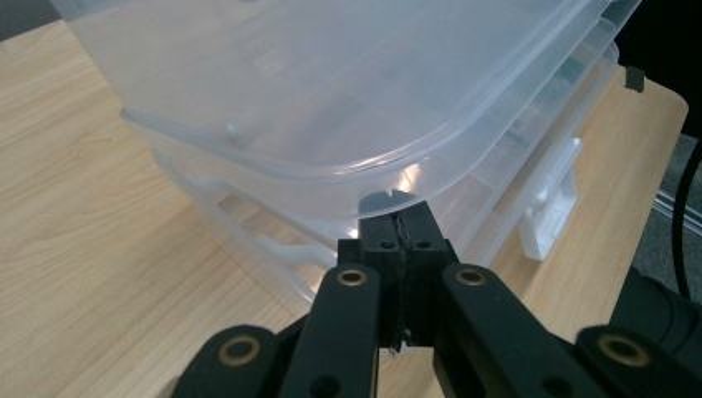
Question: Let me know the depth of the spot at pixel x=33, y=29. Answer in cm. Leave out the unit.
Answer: 38.2

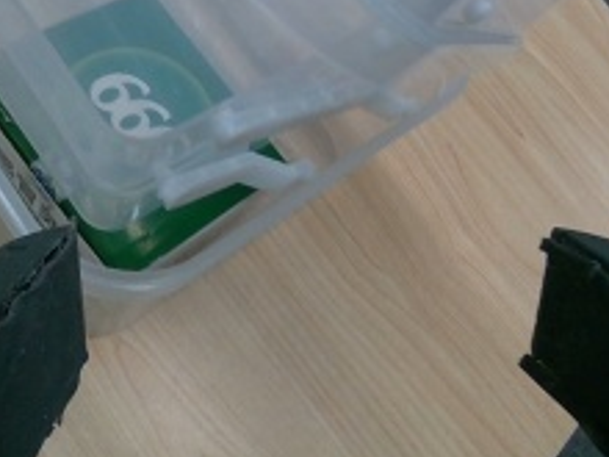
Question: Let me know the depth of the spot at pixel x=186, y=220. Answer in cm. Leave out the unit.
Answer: 18.9

